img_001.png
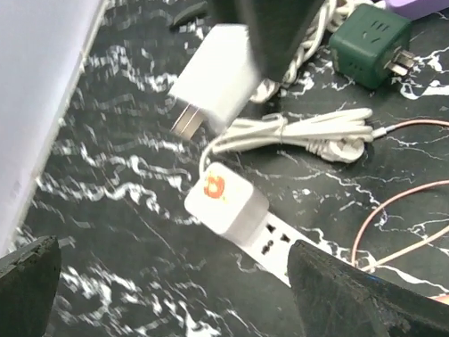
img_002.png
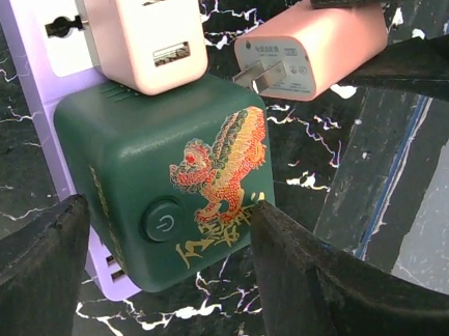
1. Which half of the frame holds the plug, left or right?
right
